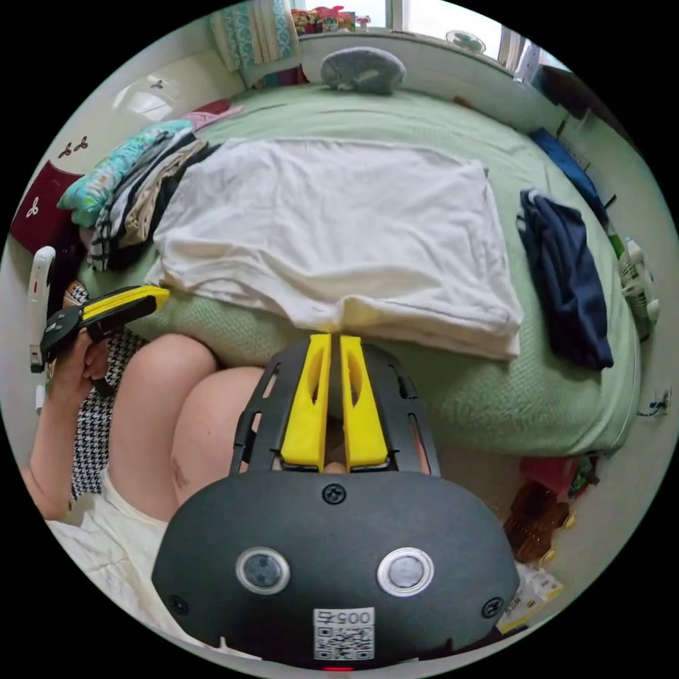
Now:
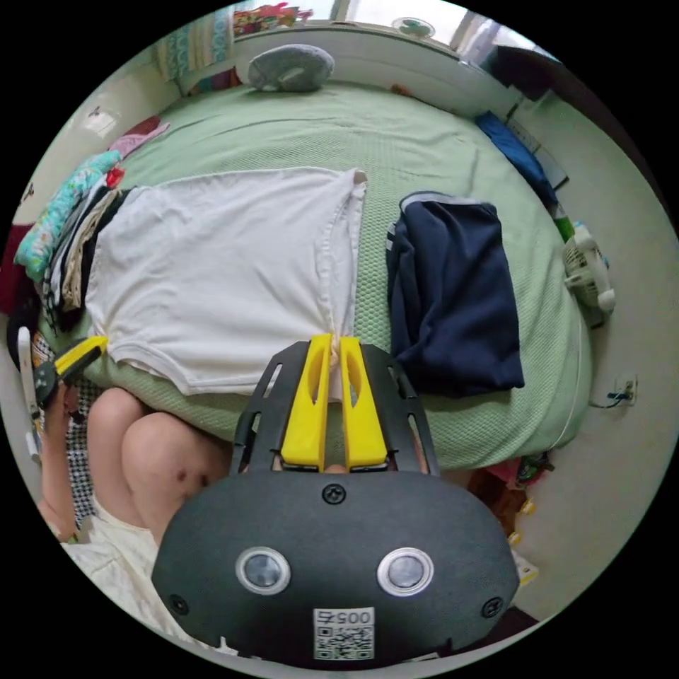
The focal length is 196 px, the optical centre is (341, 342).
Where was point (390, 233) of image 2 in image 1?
[520, 216]
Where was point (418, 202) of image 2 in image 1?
[540, 196]
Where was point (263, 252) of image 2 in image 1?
[422, 204]
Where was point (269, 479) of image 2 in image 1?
on the gripper
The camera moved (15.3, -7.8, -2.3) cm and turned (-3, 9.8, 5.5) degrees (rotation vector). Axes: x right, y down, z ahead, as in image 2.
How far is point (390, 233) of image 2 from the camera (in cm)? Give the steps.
In image 1: (520, 216)
Lens distortion: too large to triangulate
Depth: about 24.2 cm
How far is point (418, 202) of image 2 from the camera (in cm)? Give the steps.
In image 1: (540, 196)
Lens distortion: too large to triangulate
Depth: about 20.9 cm
